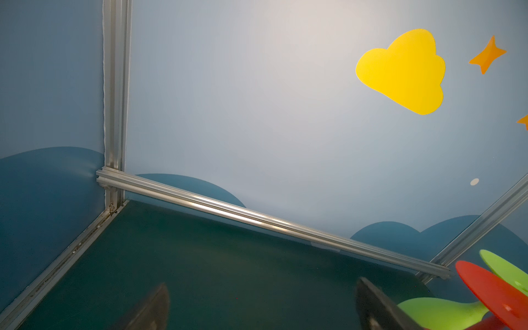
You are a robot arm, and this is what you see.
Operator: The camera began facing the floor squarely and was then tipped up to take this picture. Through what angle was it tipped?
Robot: ~67°.
